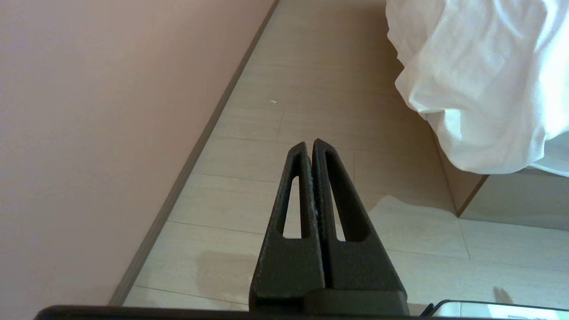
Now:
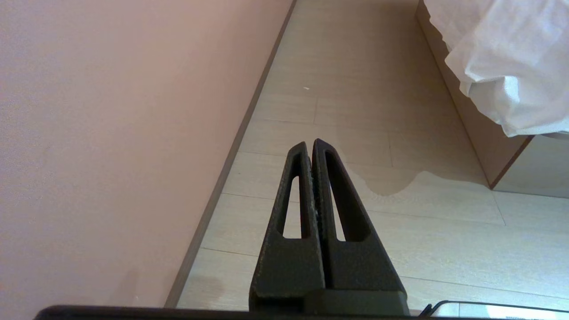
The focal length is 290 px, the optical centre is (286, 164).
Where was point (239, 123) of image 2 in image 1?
[193, 142]
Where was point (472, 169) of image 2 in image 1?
[440, 193]
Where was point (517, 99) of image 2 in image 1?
[459, 136]
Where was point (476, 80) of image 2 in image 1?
[419, 110]
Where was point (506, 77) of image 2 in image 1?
[447, 110]
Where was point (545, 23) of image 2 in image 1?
[488, 50]
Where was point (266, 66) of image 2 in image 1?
[233, 77]
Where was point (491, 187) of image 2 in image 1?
[458, 215]
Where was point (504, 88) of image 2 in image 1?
[445, 122]
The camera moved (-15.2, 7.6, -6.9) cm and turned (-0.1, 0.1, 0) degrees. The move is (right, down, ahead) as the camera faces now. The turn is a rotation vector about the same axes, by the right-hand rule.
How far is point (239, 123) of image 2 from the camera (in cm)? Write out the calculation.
In image 1: (193, 142)
Lens distortion: small
Corrected for the turn = (193, 142) rotated by (0.1, -0.1, 0) degrees = (192, 141)
Parallax in x = 192 - 239 = -47 px
Pixels from centre = 192 - 286 = -94 px
Depth = (focal length * move right - pixels from centre * move ahead) / parallax = (290 * (-15.2) - (-94) * (-6.9)) / (-47) = (-4408 - 648.6) / (-47) = -5056.6 / (-47) = 107.6 cm
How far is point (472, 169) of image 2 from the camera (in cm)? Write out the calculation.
In image 1: (440, 193)
Lens distortion: small
Corrected for the turn = (440, 193) rotated by (0.1, -0.1, 0) degrees = (439, 192)
Parallax in x = 439 - 472 = -33 px
Pixels from centre = 439 - 286 = 153 px
Depth = (focal length * move right - pixels from centre * move ahead) / parallax = (290 * (-15.2) - 153 * (-6.9)) / (-33) = (-4408 - (-1055.7)) / (-33) = -3352.3 / (-33) = 101.6 cm
